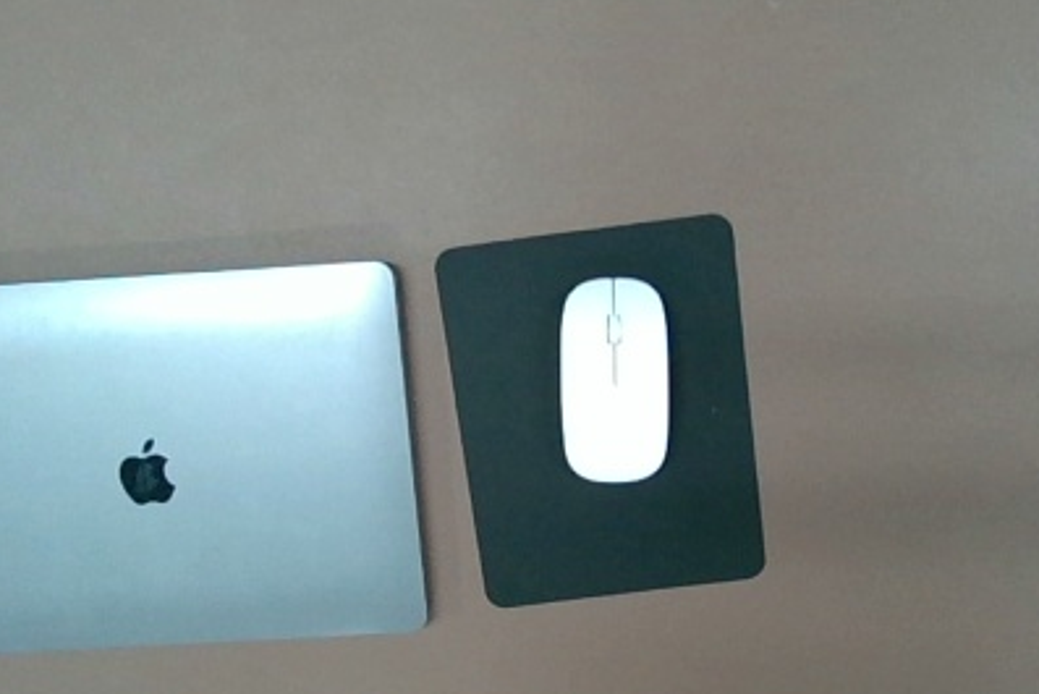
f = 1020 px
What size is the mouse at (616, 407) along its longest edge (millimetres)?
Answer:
around 111 mm
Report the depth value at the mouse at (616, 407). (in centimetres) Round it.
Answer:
around 55 cm
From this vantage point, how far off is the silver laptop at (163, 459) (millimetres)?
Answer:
around 570 mm
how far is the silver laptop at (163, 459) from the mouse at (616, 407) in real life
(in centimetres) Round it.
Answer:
around 26 cm
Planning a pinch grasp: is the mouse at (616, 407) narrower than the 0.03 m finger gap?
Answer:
nope
